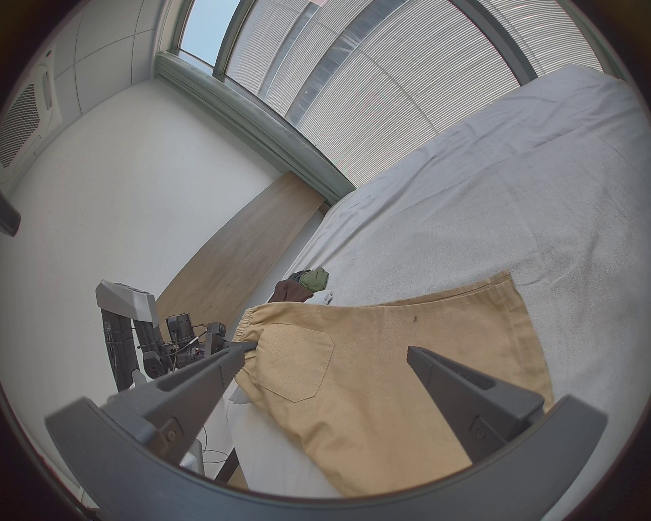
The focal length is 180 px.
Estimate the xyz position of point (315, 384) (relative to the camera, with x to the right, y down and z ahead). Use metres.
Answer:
(-0.014, 0.184, 0.227)

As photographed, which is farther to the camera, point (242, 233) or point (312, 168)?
point (312, 168)

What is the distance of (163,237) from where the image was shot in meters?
0.774

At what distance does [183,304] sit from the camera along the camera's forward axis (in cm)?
74.1

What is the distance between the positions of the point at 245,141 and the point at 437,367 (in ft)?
5.631

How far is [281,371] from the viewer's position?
0.245m

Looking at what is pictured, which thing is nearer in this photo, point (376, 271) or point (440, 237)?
point (440, 237)

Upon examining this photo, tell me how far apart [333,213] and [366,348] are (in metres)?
1.057

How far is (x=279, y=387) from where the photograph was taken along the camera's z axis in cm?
22.1

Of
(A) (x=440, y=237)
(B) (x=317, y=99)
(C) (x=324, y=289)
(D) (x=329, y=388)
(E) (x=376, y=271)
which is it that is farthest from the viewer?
(B) (x=317, y=99)

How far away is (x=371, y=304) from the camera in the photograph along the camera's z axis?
0.332 m

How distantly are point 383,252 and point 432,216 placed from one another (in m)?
0.142

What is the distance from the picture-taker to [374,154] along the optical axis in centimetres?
106.1

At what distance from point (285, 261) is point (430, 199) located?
3.002ft

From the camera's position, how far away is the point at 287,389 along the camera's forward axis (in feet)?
0.716

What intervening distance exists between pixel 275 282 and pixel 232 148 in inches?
44.41

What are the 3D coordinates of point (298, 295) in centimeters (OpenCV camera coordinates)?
(-8.4, 10.9, 54.5)

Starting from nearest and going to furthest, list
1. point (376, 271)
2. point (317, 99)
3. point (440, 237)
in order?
point (440, 237)
point (376, 271)
point (317, 99)

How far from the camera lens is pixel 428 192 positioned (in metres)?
0.423

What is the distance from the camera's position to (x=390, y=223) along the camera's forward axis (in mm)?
485

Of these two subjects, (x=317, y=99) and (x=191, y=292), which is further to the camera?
(x=317, y=99)

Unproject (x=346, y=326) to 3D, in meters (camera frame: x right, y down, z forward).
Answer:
(0.037, 0.113, 0.289)

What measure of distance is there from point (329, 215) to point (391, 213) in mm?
757
